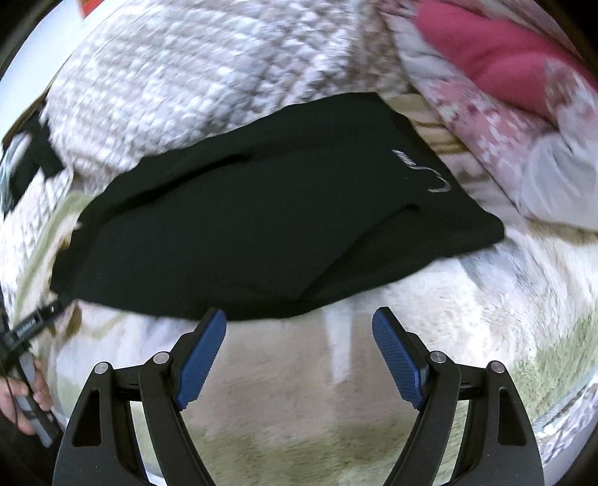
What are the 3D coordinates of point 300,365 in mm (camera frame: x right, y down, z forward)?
(1, 66, 122)

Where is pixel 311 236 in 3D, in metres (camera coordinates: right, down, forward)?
(0.009, -0.009, 0.150)

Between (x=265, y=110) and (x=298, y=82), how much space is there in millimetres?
83

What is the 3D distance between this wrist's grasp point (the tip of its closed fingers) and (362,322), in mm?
38

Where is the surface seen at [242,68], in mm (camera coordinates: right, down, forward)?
(-95, -314, 297)

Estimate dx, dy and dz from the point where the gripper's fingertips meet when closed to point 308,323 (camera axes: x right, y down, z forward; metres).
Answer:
(0.006, 0.008, 0.007)

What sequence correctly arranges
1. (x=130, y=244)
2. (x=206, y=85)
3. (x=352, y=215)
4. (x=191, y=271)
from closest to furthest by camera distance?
(x=352, y=215) < (x=191, y=271) < (x=130, y=244) < (x=206, y=85)

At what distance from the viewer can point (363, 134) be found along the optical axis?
216 mm

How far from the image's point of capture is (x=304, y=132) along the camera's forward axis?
252mm

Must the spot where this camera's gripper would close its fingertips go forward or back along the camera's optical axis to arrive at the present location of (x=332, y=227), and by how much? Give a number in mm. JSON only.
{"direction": "forward", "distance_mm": 20}

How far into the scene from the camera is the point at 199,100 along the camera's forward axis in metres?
0.336

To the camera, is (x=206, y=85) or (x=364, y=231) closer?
(x=364, y=231)

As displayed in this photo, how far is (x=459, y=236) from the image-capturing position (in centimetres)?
11.7

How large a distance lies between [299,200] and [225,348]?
0.415 feet

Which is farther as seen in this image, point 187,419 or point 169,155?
point 169,155

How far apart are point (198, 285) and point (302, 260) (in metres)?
0.085

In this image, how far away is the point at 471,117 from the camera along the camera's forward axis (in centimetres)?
17.5

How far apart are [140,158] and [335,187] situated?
1.569ft

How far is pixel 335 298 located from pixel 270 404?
0.074 meters

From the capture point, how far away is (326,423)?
0.099 meters

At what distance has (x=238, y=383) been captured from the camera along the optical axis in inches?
4.78

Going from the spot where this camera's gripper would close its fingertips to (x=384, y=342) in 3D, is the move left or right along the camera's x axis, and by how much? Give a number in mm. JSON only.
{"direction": "right", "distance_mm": 38}

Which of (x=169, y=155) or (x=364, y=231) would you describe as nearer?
(x=364, y=231)

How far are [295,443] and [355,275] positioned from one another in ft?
0.346

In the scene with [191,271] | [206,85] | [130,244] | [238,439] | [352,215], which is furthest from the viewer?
[206,85]

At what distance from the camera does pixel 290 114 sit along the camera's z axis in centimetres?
30.9

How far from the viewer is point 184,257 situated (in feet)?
0.612
